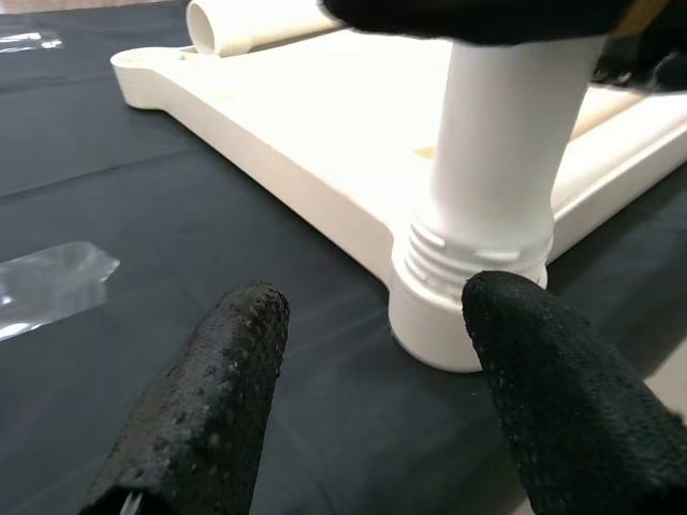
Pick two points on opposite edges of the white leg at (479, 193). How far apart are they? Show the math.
Actual span: about 4.1 cm
Edge pixels: (429, 182), (550, 210)
Span in pixels = sqrt((550 - 429)^2 + (210 - 182)^2) = 124 px
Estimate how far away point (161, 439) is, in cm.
5.5
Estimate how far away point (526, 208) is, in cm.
13.5
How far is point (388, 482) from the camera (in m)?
0.137
